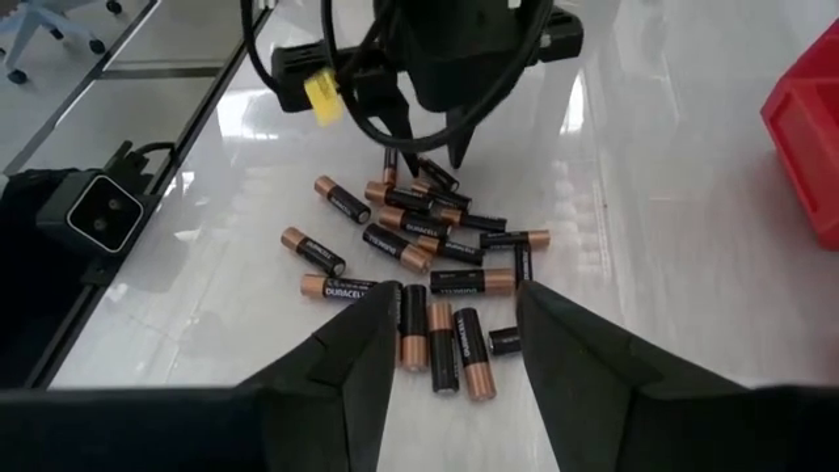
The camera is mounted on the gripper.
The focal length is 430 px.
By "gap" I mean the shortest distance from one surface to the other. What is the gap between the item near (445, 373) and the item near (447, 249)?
1.3 inches.
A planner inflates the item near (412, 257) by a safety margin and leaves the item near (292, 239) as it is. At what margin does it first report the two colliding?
0.8 inches.
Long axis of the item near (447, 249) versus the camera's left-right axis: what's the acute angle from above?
22 degrees.
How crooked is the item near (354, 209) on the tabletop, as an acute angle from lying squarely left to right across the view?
44 degrees.
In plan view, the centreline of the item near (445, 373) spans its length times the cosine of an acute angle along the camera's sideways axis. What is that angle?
87 degrees.
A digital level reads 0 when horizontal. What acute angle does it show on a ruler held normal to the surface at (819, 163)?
0 degrees.
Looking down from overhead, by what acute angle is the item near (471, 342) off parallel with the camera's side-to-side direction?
82 degrees.
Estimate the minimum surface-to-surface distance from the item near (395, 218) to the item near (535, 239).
0.8 inches.
